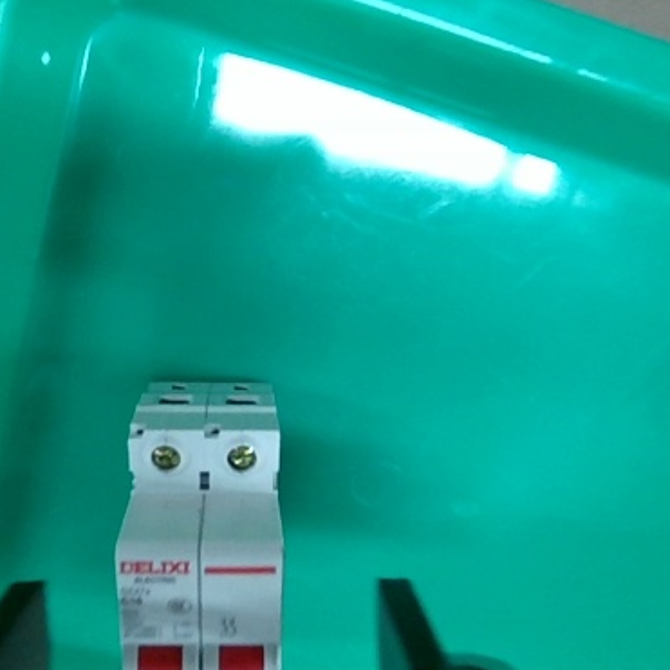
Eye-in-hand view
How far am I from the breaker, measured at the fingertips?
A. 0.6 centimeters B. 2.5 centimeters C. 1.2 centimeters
B.
